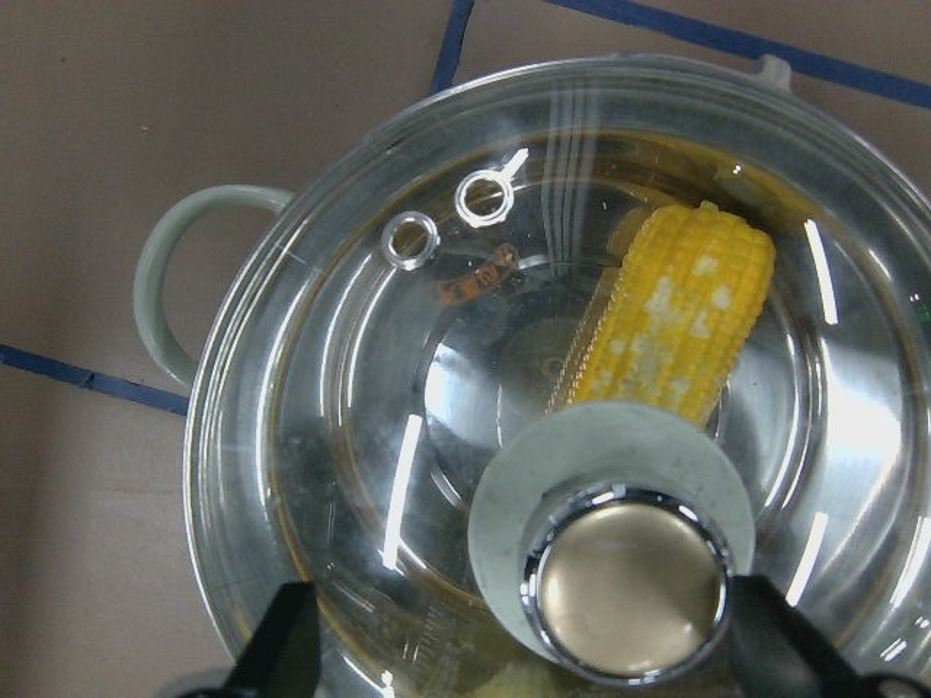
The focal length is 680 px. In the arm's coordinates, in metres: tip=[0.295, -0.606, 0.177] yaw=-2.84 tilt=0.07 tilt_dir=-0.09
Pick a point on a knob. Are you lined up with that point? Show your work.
Knob: at (624, 589)
Spot straight below the gripper: (518, 592)
Error right in the image ≈ 0.022 m
Error up in the image ≈ 0.009 m
Image right, in the arm's axes = (cos(yaw), sin(yaw)) = (cos(-2.84), sin(-2.84)) = (-0.955, -0.297)
Image up, in the arm's axes = (-sin(yaw), cos(yaw)) = (0.297, -0.955)
Move = error right × image right + error up × image up = 0.022 × (-0.955, -0.297) + 0.009 × (0.297, -0.955) = (-0.018, -0.015) m
Goal = tip + move = (0.295, -0.606) + (-0.018, -0.015) = (0.277, -0.621) m
Length of the move = √((-0.018)² + (-0.015)²) = 0.023 m
Lined up (within 0.02 m)? 0.023 ≥ 0.02, so no
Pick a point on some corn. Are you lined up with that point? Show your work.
Corn: at (678, 311)
Spot straight below the gripper: (518, 592)
Error right in the image ≈ 0.055 m
Error up in the image ≈ 0.062 m
Image right, in the arm's axes = (cos(yaw), sin(yaw)) = (cos(-2.84), sin(-2.84)) = (-0.955, -0.297)
Image up, in the arm's axes = (-sin(yaw), cos(yaw)) = (0.297, -0.955)
Move = error right × image right + error up × image up = 0.055 × (-0.955, -0.297) + 0.062 × (0.297, -0.955) = (-0.034, -0.076) m
Goal = tip + move = (0.295, -0.606) + (-0.034, -0.076) = (0.261, -0.682) m
Length of the move = √((-0.034)² + (-0.076)²) = 0.083 m
Lined up (within 0.02 m)? 0.083 ≥ 0.02, so no
